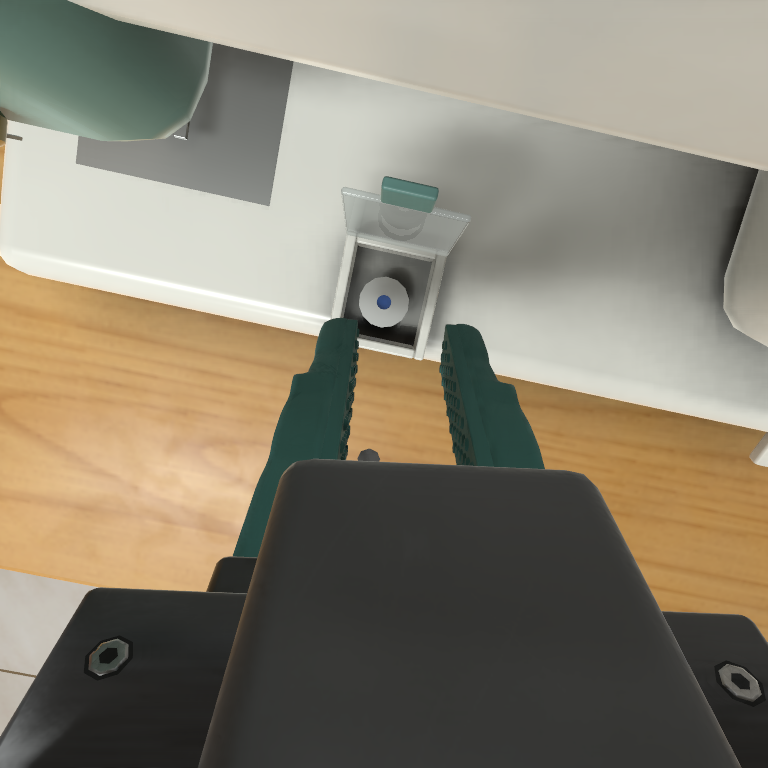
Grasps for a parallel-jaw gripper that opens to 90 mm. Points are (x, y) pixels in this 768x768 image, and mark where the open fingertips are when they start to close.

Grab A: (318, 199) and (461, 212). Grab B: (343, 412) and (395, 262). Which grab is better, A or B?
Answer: A

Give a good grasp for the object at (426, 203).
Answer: [[379, 251], [402, 161]]

